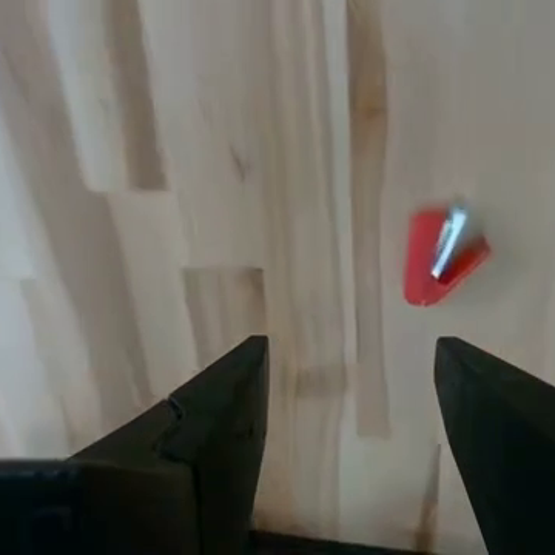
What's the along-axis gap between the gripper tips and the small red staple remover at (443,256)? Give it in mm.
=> 122 millimetres
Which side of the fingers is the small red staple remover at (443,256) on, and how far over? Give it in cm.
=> right 5.1 centimetres
